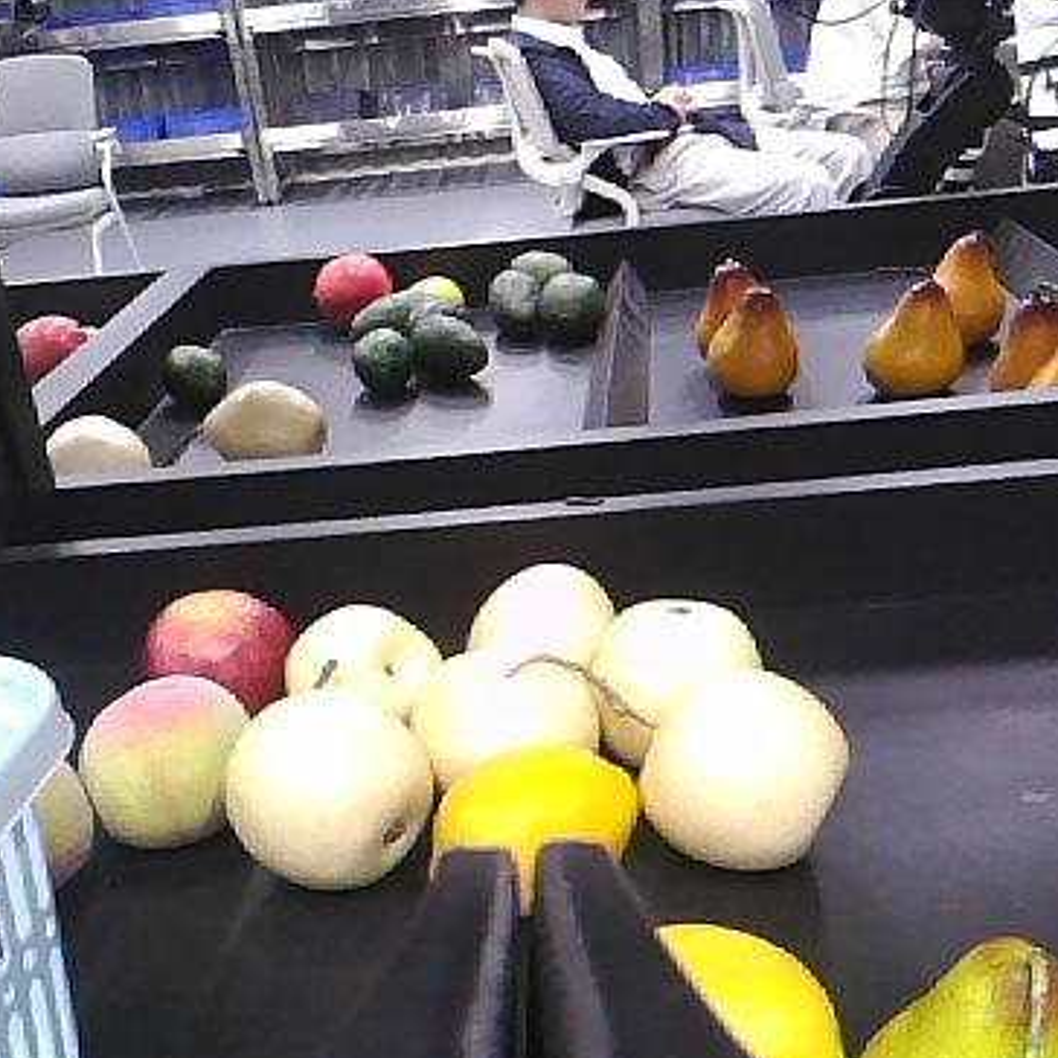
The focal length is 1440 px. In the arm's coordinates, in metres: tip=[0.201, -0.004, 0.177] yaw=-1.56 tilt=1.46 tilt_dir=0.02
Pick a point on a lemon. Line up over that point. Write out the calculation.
Lemon: pixel (762, 992)
Going straight down, the gripper lands: below the picture
Error right in the picture ~ 0.069 m
Error up in the picture ~ 0.239 m
Picture right, in the arm's axes = (cos(yaw), sin(yaw)) = (cos(-1.56), sin(-1.56)) = (0.011, -1.000)
Picture up, in the arm's axes = (-sin(yaw), cos(yaw)) = (1.000, 0.011)
Move = error right * picture right + error up * picture up = 0.069 * (0.011, -1.000) + 0.239 * (1.000, 0.011) = (0.240, -0.066) m
New position = tip + move = (0.201, -0.004) + (0.240, -0.066) = (0.441, -0.070) m
Length of the move = sqrt(0.240**2 + (-0.066)**2) = 0.249 m
Lined up already (within 0.02 m)? 0.249 >= 0.02, so no
